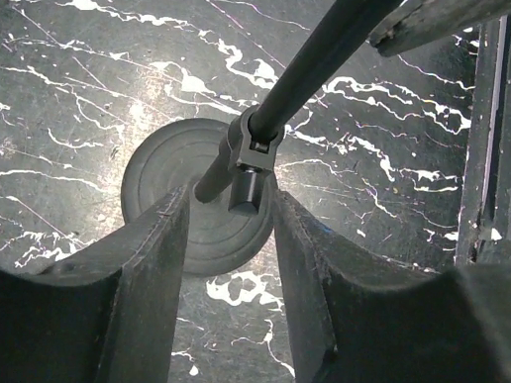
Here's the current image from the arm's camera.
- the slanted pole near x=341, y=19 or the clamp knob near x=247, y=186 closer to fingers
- The clamp knob.
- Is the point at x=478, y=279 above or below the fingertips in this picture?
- Below.
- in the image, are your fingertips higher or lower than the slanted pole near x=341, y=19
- Lower.
